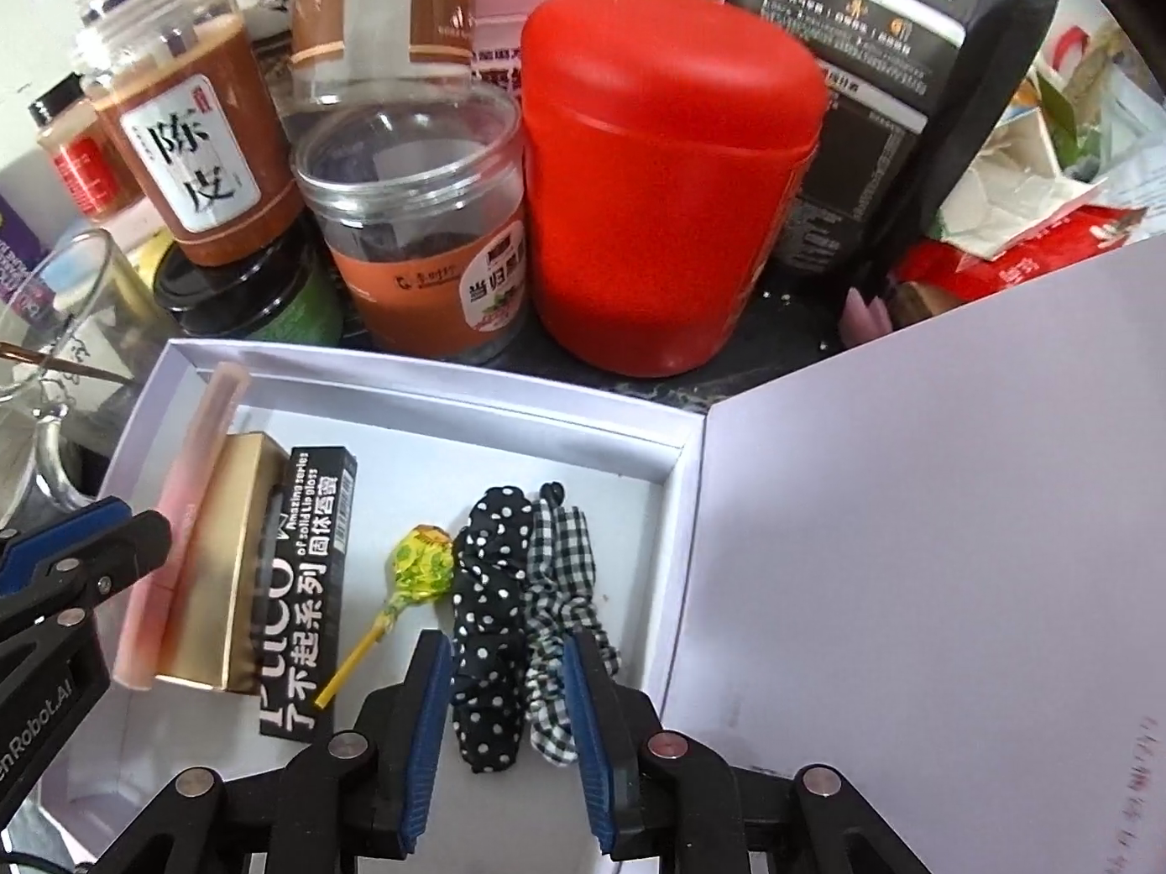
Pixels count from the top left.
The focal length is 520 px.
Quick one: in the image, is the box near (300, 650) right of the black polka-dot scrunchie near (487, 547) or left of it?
left

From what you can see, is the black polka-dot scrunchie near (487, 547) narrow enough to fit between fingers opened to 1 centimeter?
no

